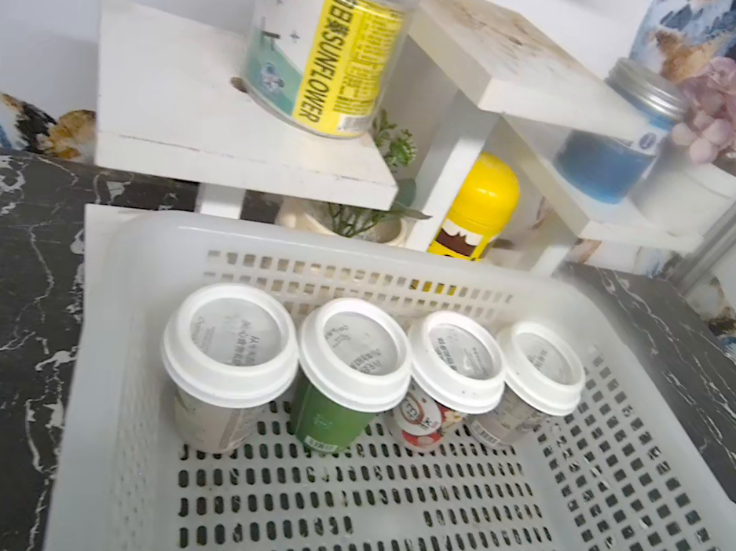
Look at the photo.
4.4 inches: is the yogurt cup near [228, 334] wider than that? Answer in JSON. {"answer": false}
